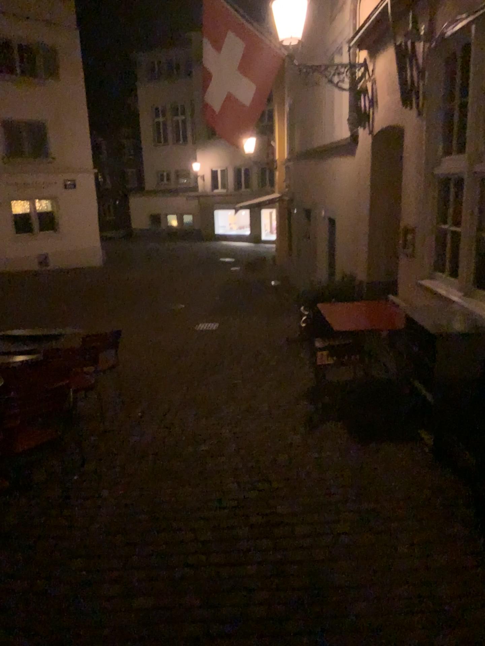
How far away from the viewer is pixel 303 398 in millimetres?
4953

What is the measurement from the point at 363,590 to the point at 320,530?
1.73 feet

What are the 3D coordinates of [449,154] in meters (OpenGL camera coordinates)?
(1.68, 1.31, -4.35)

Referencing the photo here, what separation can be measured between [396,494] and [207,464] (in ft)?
4.20

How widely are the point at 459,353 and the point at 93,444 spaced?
2.73 metres

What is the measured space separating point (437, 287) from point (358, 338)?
797 mm

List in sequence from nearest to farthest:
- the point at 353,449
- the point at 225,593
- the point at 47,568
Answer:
the point at 225,593 → the point at 47,568 → the point at 353,449

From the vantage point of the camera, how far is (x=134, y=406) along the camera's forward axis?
4.88 meters

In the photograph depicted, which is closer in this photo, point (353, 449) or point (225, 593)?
point (225, 593)

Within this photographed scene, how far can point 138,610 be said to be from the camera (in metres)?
2.27

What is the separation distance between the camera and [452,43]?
158 inches

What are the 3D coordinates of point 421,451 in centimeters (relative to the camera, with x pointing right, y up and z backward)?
(126, -95, -376)

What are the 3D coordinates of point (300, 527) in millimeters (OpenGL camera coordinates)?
(314, -1125, -2869)

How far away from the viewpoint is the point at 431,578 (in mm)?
2385

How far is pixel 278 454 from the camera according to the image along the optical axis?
386cm

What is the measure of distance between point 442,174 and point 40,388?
350 cm

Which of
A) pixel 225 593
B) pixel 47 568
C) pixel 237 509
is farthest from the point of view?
pixel 237 509

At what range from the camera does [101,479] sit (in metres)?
3.55

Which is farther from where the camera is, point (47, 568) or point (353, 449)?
point (353, 449)

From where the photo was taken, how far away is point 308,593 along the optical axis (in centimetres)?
233

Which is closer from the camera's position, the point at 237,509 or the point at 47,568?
the point at 47,568

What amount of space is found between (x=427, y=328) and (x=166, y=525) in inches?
84.9

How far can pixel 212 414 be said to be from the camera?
4676 millimetres
